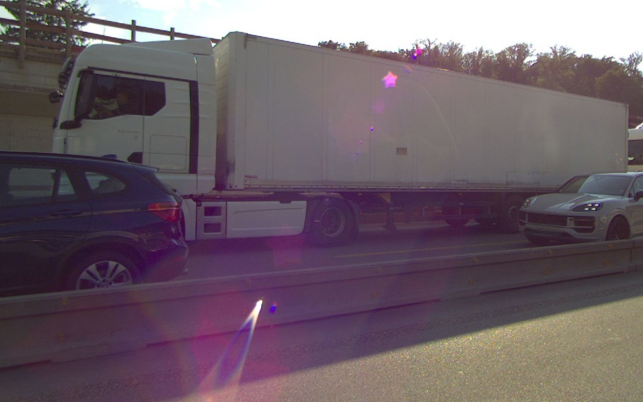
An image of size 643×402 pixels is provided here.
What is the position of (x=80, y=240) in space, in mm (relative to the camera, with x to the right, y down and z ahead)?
(-2290, 356, 4535)

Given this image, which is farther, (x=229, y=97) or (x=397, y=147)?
(x=397, y=147)

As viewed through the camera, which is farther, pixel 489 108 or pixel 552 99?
pixel 552 99

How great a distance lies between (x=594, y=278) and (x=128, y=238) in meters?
6.32

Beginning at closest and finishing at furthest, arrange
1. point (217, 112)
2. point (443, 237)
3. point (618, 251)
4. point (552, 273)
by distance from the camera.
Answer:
point (552, 273) < point (618, 251) < point (217, 112) < point (443, 237)

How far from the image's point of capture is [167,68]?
807cm

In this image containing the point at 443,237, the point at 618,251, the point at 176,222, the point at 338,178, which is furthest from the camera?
the point at 443,237

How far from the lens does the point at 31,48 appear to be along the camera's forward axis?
41.4ft

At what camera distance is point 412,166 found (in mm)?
10669

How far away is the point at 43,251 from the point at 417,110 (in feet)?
27.2

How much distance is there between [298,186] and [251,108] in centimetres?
175

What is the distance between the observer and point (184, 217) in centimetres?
512

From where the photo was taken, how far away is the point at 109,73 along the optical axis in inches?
300

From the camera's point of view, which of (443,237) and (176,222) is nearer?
(176,222)

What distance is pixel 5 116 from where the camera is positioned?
13348 mm

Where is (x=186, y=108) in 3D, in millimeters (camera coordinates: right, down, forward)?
(-2381, -1566, 8190)

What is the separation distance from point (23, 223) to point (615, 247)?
827 cm

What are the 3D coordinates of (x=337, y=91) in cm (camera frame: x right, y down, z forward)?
(35, -222, 962)

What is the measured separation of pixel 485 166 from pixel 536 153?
2.14 m

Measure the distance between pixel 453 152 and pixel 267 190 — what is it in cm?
463

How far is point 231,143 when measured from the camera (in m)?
8.60

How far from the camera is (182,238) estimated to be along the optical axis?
16.6ft

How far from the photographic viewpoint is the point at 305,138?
9.30m
